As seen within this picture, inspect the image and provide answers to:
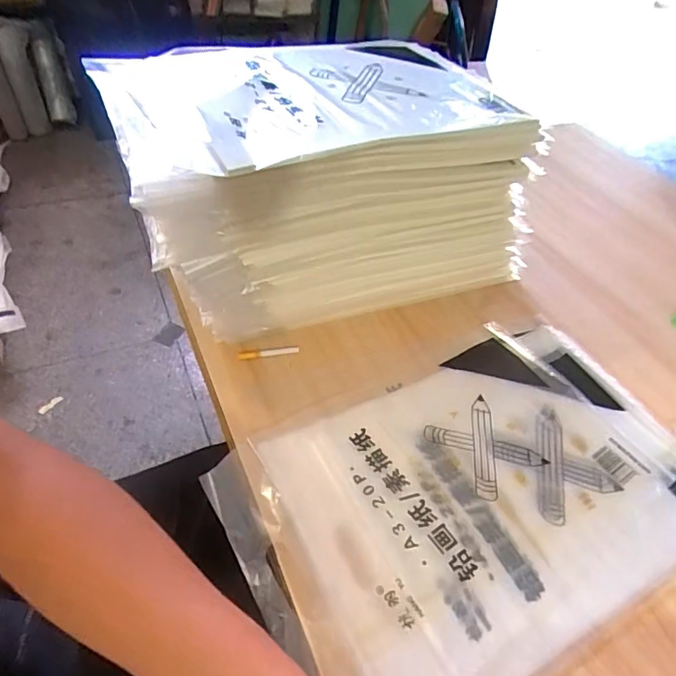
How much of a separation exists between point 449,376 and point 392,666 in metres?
0.352

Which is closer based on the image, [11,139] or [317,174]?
[317,174]

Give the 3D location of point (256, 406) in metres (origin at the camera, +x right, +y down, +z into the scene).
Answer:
(-0.103, 0.086, 0.610)

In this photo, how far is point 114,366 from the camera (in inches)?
60.49

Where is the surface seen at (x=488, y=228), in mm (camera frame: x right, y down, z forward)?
(222, -161, 709)

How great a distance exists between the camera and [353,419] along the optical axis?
591 millimetres

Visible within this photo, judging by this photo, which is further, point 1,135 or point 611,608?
point 1,135

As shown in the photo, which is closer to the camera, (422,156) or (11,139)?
(422,156)

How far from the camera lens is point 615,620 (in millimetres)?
477

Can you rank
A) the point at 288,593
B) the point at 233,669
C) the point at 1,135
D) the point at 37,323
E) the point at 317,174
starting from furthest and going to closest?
the point at 1,135 → the point at 37,323 → the point at 317,174 → the point at 288,593 → the point at 233,669

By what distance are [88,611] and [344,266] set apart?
46.1cm

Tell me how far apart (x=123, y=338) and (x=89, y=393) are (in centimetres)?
24.8

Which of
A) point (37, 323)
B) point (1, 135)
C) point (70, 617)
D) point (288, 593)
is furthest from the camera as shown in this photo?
point (1, 135)

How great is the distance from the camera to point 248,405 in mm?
610

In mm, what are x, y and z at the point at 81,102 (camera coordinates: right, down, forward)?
(-1261, -1154, 2357)

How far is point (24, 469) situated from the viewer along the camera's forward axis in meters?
0.311

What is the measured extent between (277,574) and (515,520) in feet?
0.867

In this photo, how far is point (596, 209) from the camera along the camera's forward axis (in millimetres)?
1185

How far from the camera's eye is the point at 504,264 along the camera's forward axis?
0.770 meters

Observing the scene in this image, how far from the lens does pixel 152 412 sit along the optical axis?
4.712 feet

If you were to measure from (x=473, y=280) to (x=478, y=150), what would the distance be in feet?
0.762

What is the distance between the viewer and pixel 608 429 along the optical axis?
0.621 m

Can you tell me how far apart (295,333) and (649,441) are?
1.573ft
